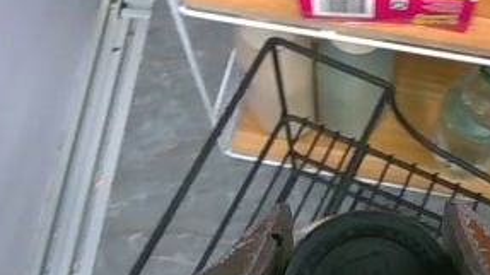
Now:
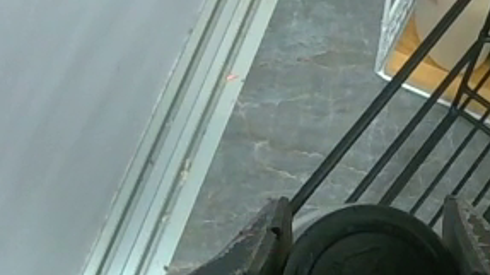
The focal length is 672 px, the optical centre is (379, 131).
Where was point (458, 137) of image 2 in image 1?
[301, 192]
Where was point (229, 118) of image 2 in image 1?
[104, 220]
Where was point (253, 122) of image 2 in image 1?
[126, 218]
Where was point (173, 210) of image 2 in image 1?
out of view
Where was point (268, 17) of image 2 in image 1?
[124, 124]
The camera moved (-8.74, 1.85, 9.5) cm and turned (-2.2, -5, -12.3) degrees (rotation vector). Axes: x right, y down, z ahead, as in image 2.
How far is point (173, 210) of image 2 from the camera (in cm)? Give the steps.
Match in image 1: out of view, so can't triangulate
Estimated depth ~ 51.4 cm
